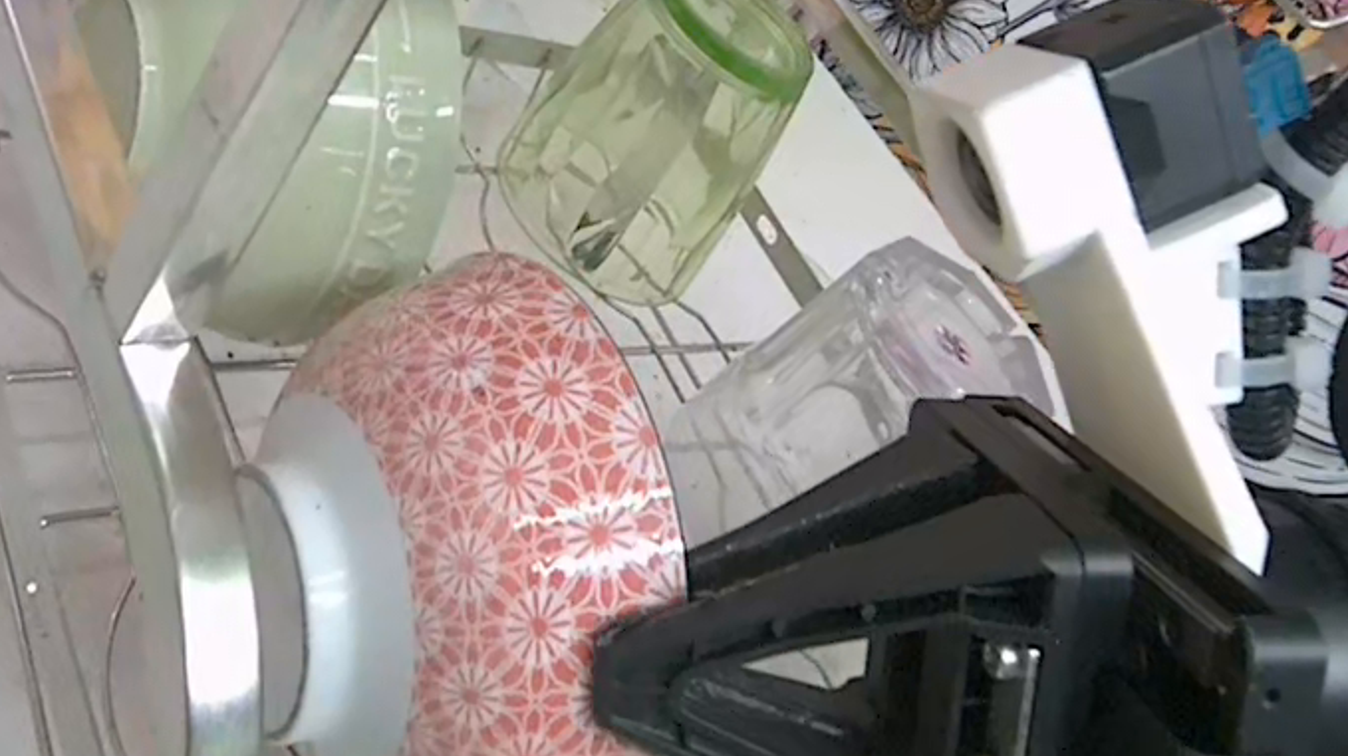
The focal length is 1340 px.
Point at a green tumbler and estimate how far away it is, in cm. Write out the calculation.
Pixel: (648, 137)
Endpoints: (556, 65), (746, 200)
Size in the image = sqrt((746 - 556)**2 + (200 - 65)**2) = 233 px
Physical size ~ 7.6 cm
Distance = focal length * physical size / size in the image = 1340 * 7.6 / 233 = 43.7 cm
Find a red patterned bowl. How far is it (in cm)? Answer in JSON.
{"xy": [493, 528], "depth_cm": 23.1}
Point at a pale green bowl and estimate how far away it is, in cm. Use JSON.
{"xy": [358, 181], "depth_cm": 30.0}
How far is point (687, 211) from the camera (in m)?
0.440
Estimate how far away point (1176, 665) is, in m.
0.212
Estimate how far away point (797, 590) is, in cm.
22.7
